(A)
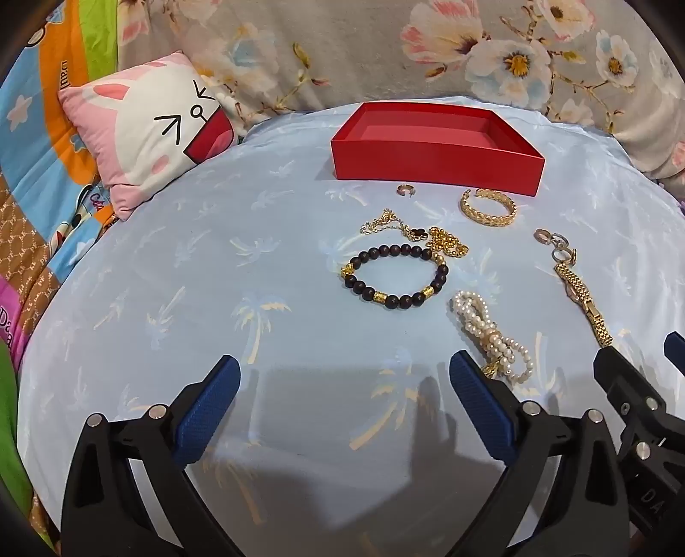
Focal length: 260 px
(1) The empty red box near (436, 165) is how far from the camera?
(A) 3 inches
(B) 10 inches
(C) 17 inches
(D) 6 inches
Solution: B
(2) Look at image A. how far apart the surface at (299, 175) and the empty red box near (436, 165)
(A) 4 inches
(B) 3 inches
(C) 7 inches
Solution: C
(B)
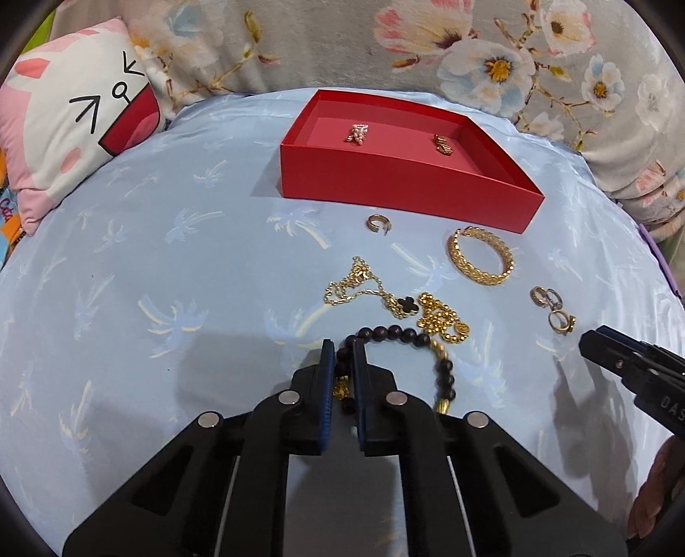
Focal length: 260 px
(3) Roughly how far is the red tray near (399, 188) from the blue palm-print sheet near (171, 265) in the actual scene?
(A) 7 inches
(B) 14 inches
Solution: A
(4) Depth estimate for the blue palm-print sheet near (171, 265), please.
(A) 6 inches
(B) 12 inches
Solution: A
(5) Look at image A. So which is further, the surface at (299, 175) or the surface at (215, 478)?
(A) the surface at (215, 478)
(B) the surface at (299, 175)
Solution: B
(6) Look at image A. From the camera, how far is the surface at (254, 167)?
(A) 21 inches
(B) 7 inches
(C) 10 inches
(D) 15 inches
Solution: D
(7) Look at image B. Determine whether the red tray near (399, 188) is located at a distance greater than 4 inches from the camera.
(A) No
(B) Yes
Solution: B
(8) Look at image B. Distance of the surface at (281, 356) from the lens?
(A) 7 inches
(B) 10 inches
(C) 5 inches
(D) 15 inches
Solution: C
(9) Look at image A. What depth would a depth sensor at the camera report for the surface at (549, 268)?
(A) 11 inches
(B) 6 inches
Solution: B
